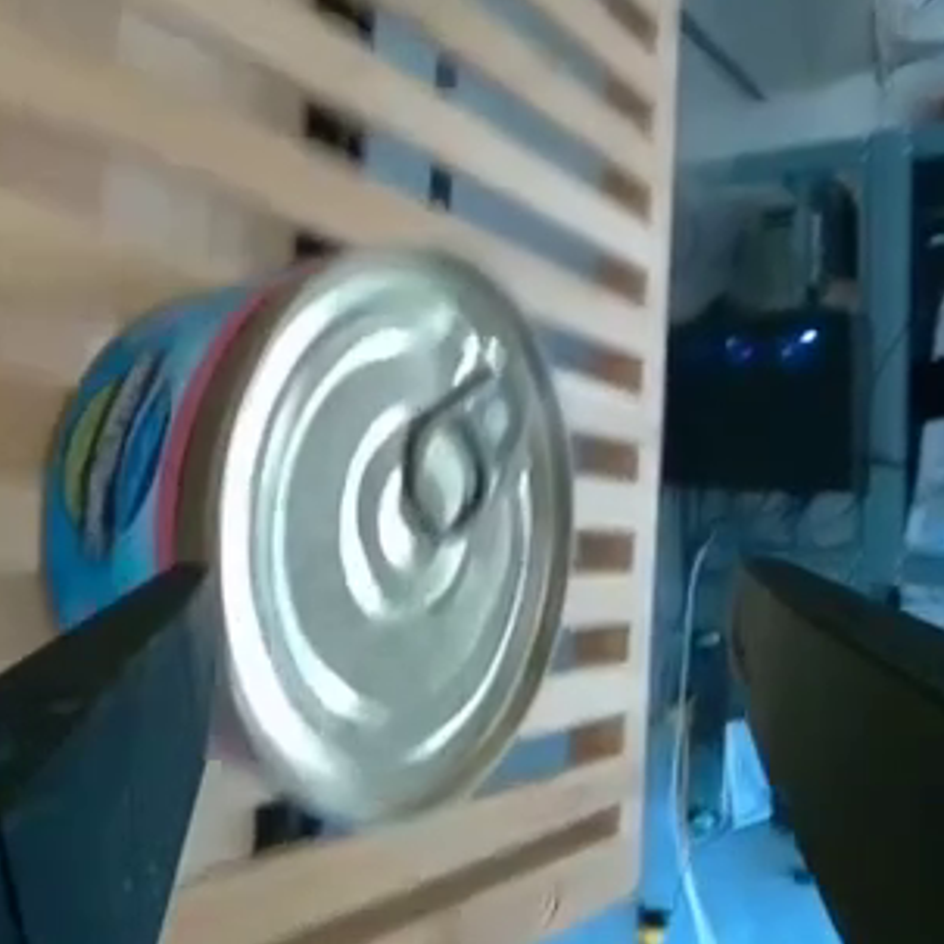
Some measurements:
[request] Tell me the width of the tin seen at <313, 443> in the real world. Give it in inches.
[reply] 3.5 inches.
[request] Tell me the distance from the viewpoint to the tin seen at <313, 443>. Give it in inches.
[reply] 5.4 inches.
